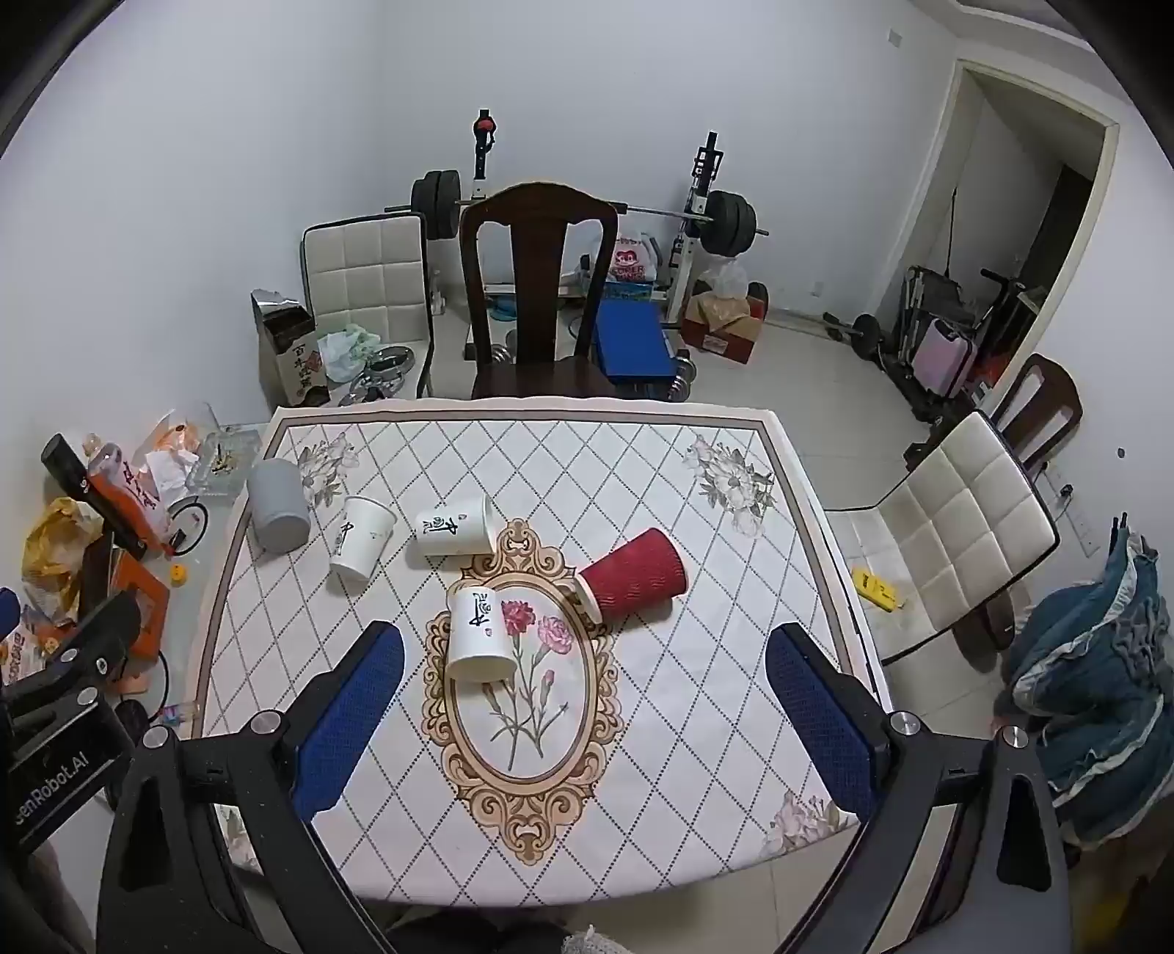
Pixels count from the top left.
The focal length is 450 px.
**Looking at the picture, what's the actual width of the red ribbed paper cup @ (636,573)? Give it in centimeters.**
My estimate is 7.7cm.

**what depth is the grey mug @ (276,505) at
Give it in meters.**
I'd say 0.473m.

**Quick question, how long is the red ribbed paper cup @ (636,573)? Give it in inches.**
Somewhere around 4.8in.

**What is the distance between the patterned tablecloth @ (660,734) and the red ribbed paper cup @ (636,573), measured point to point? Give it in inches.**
Straight line: 7.2in.

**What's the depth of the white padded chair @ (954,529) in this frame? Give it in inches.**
I'd estimate 32.4in.

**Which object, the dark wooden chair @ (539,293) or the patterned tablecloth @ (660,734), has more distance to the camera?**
The dark wooden chair is further.

